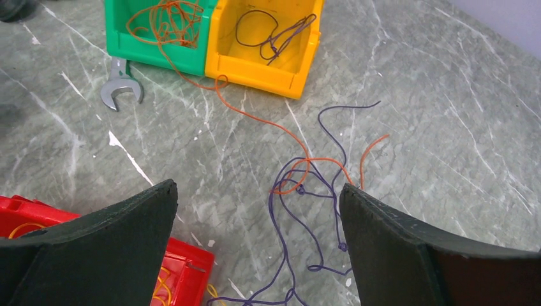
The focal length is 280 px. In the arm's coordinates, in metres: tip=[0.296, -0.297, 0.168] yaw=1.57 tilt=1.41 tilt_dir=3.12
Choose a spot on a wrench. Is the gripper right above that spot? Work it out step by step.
Wrench: at (120, 84)
Going straight down, the gripper lands at: (247, 244)
Error right in the picture ≈ -0.165 m
Error up in the picture ≈ 0.182 m
Picture right, in the arm's axes = (cos(yaw), sin(yaw)) = (cos(1.57), sin(1.57)) = (0.001, 1.000)
Picture up, in the arm's axes = (-sin(yaw), cos(yaw)) = (-1.000, 0.001)
Move = error right · picture right + error up · picture up = -0.165 · (0.001, 1.000) + 0.182 · (-1.000, 0.001) = (-0.182, -0.165) m
New position = tip + move = (0.296, -0.297) + (-0.182, -0.165) = (0.114, -0.462) m
Distance to move = √((-0.182)² + (-0.165)²) = 0.246 m
Lined up (within 0.02 m)? 0.246 ≥ 0.02, so no
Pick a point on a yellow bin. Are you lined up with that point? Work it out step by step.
Yellow bin: at (235, 60)
Going straight down, the gripper lands at: (247, 244)
Error right in the picture ≈ -0.025 m
Error up in the picture ≈ 0.197 m
Picture right, in the arm's axes = (cos(yaw), sin(yaw)) = (cos(1.57), sin(1.57)) = (0.001, 1.000)
Picture up, in the arm's axes = (-sin(yaw), cos(yaw)) = (-1.000, 0.001)
Move = error right · picture right + error up · picture up = -0.025 · (0.001, 1.000) + 0.197 · (-1.000, 0.001) = (-0.197, -0.025) m
New position = tip + move = (0.296, -0.297) + (-0.197, -0.025) = (0.099, -0.322) m
Distance to move = √((-0.197)² + (-0.025)²) = 0.199 m
Lined up (within 0.02 m)? 0.199 ≥ 0.02, so no
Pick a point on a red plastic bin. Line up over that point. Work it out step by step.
Red plastic bin: at (188, 261)
Going straight down, the gripper lands at: (247, 244)
Error right in the picture ≈ -0.048 m
Error up in the picture ≈ -0.025 m
Picture right, in the arm's axes = (cos(yaw), sin(yaw)) = (cos(1.57), sin(1.57)) = (0.001, 1.000)
Picture up, in the arm's axes = (-sin(yaw), cos(yaw)) = (-1.000, 0.001)
Move = error right · picture right + error up · picture up = -0.048 · (0.001, 1.000) + (-0.025) · (-1.000, 0.001) = (0.025, -0.048) m
New position = tip + move = (0.296, -0.297) + (0.025, -0.048) = (0.321, -0.345) m
Distance to move = √(0.025² + (-0.048)²) = 0.054 m
Lined up before the move (within 0.02 m)? 0.054 ≥ 0.02, so no
